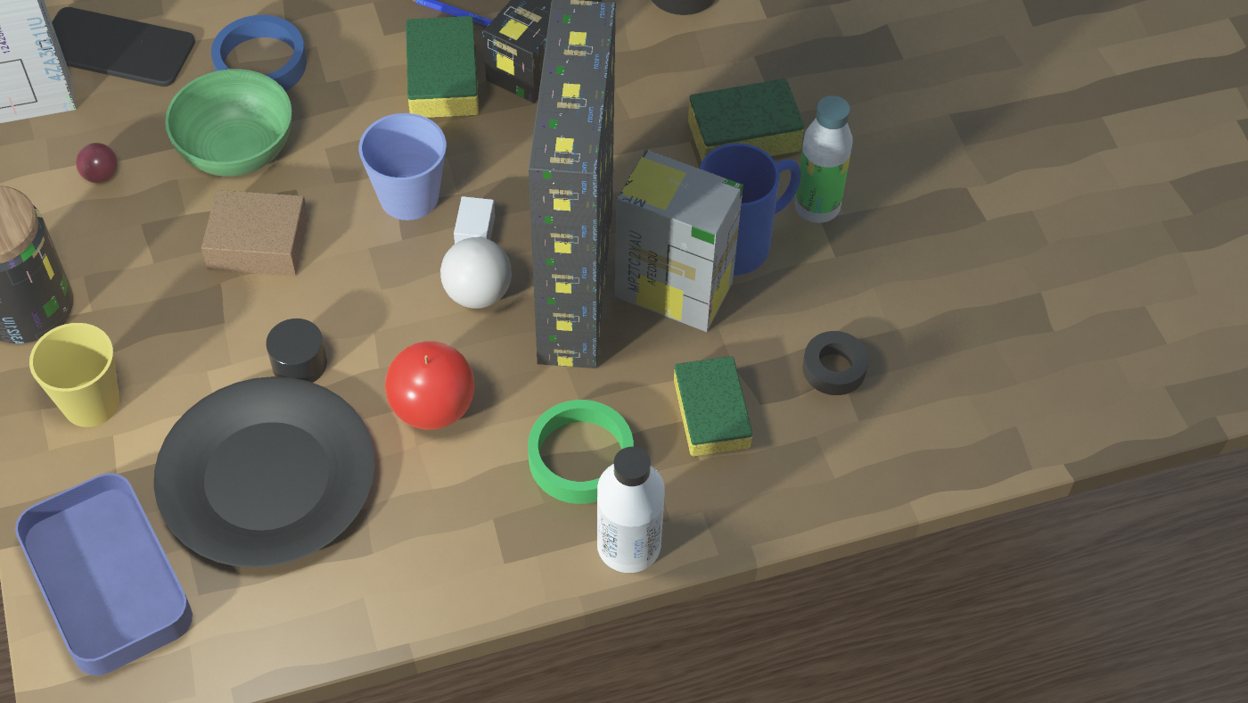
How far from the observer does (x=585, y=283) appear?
1.574m

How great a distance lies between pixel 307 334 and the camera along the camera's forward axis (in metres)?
1.657

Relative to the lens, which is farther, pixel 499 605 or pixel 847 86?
pixel 847 86

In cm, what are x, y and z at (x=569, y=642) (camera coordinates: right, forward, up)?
(-7.0, 232.2, -37.3)

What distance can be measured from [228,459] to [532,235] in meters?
0.353

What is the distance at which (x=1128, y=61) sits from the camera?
6.266 feet

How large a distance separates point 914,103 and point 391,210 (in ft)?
1.804

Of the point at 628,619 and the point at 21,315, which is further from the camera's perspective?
the point at 628,619

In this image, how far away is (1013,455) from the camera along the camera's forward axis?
1.641 metres

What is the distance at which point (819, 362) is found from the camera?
167.1 cm

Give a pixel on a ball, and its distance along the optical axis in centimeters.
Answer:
(476,272), 167.0 centimeters

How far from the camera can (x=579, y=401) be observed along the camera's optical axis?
64.46 inches

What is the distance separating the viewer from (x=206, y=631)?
5.032ft

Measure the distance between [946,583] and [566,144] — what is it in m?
1.129

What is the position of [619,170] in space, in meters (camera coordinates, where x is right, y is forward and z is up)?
(-0.004, 1.817, 0.181)

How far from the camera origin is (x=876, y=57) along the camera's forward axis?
1.907m

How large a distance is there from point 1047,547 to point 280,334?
118.8 cm

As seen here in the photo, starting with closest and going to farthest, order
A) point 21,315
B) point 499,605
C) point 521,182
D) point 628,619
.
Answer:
point 499,605 → point 21,315 → point 521,182 → point 628,619

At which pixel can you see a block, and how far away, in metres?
[474,219], 1.746 metres
